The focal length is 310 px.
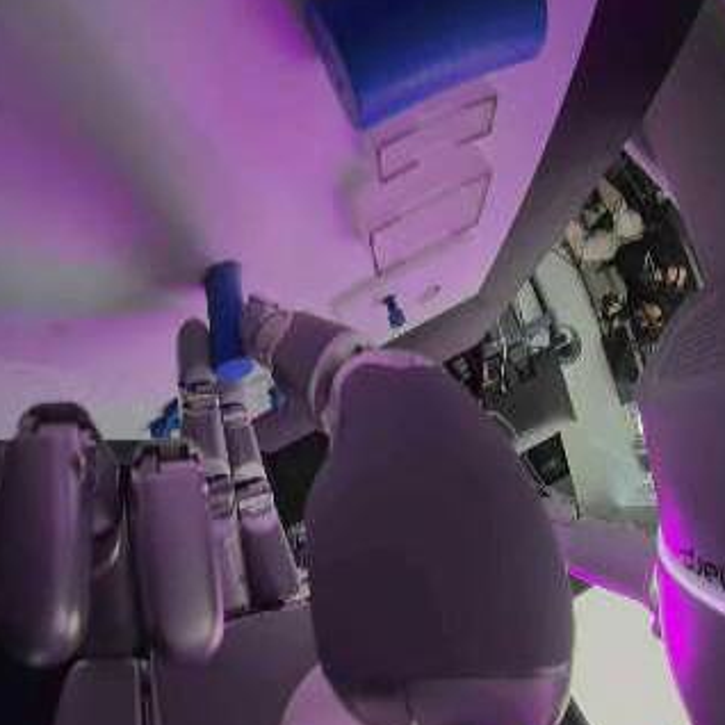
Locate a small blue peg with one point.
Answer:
[224,313]

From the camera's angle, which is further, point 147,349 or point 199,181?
point 147,349

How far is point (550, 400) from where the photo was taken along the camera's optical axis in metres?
1.443

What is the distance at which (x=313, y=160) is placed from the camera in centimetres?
11.6

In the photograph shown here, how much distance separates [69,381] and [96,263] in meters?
0.084

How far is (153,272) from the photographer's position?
0.368 ft

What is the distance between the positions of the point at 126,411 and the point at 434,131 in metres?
0.251

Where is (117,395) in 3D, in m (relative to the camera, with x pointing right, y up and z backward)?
(-0.168, -0.012, -0.167)

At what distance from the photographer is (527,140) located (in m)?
0.161

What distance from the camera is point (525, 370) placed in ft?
5.021

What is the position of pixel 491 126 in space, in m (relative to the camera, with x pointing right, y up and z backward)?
(0.060, 0.086, -0.123)

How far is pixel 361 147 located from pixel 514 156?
109 millimetres

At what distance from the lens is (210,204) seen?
4.16 inches

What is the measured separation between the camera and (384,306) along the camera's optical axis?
0.868 ft

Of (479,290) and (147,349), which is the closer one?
(147,349)

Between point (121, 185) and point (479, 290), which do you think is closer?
point (121, 185)

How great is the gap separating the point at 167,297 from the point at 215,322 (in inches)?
1.48

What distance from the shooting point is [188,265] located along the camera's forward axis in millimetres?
122
